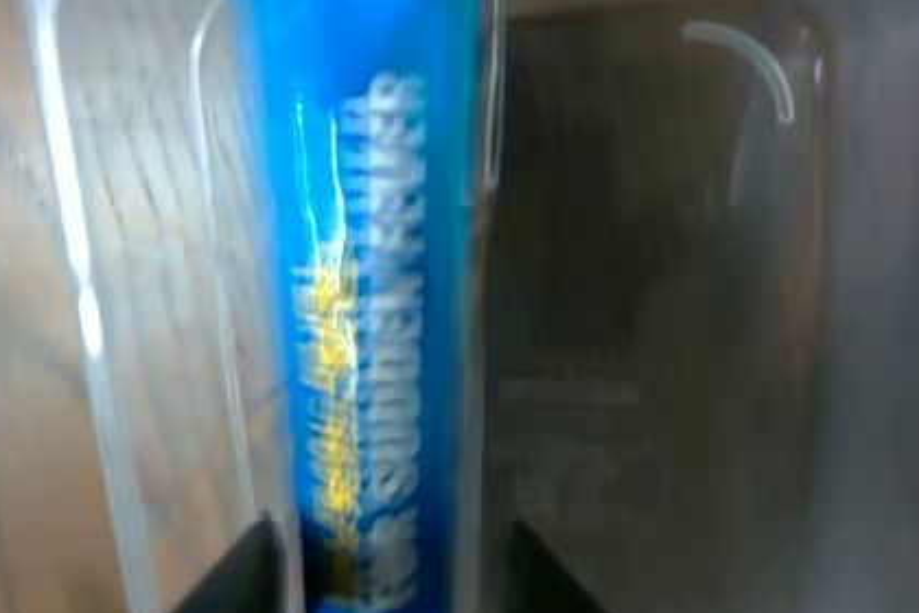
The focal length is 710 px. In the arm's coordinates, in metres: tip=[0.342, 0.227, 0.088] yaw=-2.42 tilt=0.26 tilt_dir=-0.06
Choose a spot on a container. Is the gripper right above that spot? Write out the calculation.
Container: at (790, 285)
Where the gripper would land: (458, 358)
Offset right in the image ≈ 0.077 m
Offset up in the image ≈ 0.024 m
Image right, in the arm's axes = (cos(yaw), sin(yaw)) = (cos(-2.42), sin(-2.42)) = (-0.751, -0.661)
Image up, in the arm's axes = (-sin(yaw), cos(yaw)) = (0.661, -0.751)
Move = offset right * image right + offset up * image up = 0.077 * (-0.751, -0.661) + 0.024 * (0.661, -0.751) = (-0.042, -0.069) m
Target = tip + move = (0.342, 0.227) + (-0.042, -0.069) = (0.300, 0.158) m
Length of the move = sqrt((-0.042)^2 + (-0.069)^2) = 0.081 m
Lined up (within 0.02 m)? 0.081 >= 0.02, so no
